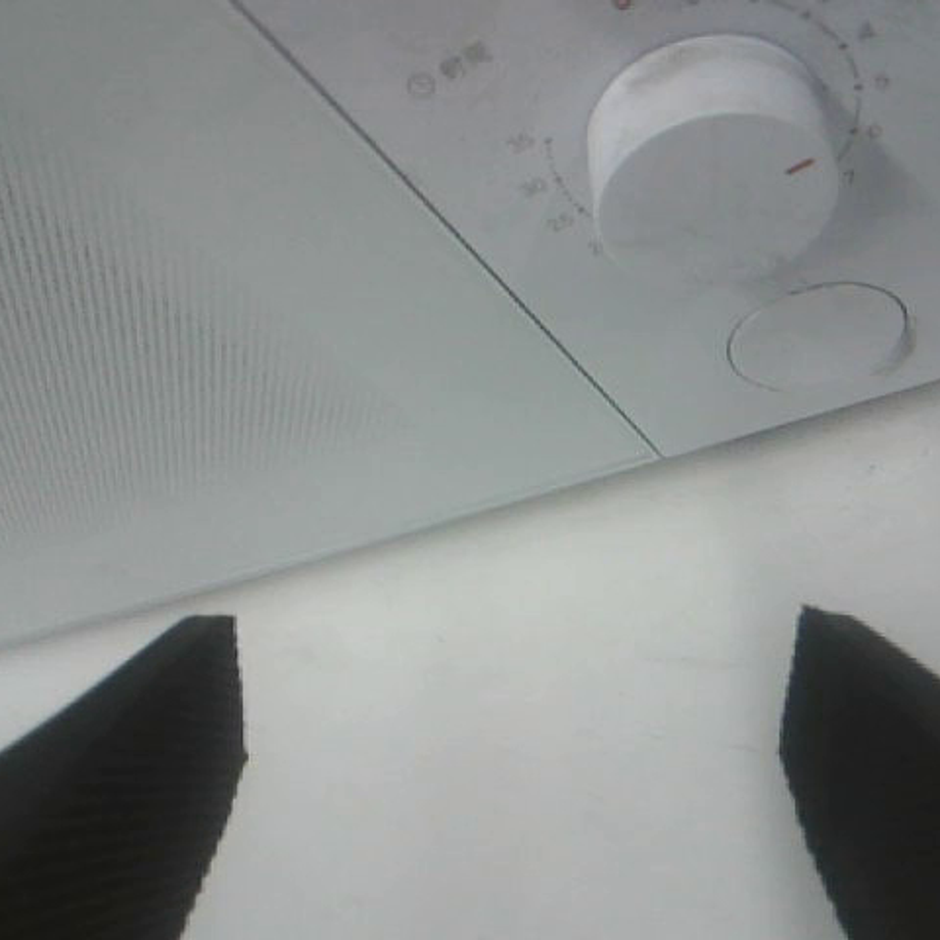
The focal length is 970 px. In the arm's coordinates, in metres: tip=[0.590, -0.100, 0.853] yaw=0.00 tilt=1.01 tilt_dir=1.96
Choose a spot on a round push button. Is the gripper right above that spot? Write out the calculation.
Round push button: pixel (817, 331)
Going straight down, the gripper lands at: (779, 821)
Gap right in the picture ≈ 0.034 m
Gap up in the picture ≈ 0.084 m
Picture right, in the arm's axes = (cos(yaw), sin(yaw)) = (cos(0.00), sin(0.00)) = (1.000, 0.000)
Picture up, in the arm's axes = (-sin(yaw), cos(yaw)) = (0.000, 1.000)
Move = gap right × picture right + gap up × picture up = 0.034 × (1.000, 0.000) + 0.084 × (0.000, 1.000) = (0.034, 0.084) m
Goal = tip + move = (0.590, -0.100) + (0.034, 0.084) = (0.624, -0.016) m
Length of the move = √(0.034² + 0.084²) = 0.091 m
Lined up (within 0.02 m)? 0.091 ≥ 0.02, so no
